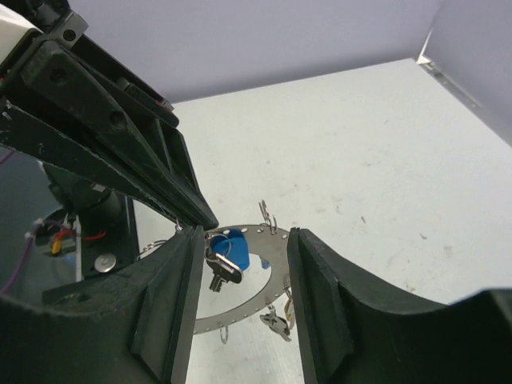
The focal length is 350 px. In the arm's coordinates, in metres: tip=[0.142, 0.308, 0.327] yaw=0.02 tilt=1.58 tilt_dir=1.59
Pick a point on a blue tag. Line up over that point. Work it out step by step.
Blue tag: pixel (236, 255)
Going straight down, the gripper lands: below the picture
Error right in the picture ≈ -0.006 m
Error up in the picture ≈ 0.021 m
Picture right, in the arm's axes = (cos(yaw), sin(yaw)) = (cos(0.02), sin(0.02)) = (1.000, 0.020)
Picture up, in the arm's axes = (-sin(yaw), cos(yaw)) = (-0.020, 1.000)
Move = error right × picture right + error up × picture up = -0.006 × (1.000, 0.020) + 0.021 × (-0.020, 1.000) = (-0.006, 0.021) m
Target = tip + move = (0.142, 0.308) + (-0.006, 0.021) = (0.136, 0.329) m
Distance to move = √((-0.006)² + 0.021²) = 0.022 m
Already lined up (within 0.02 m)? 0.022 ≥ 0.02, so no
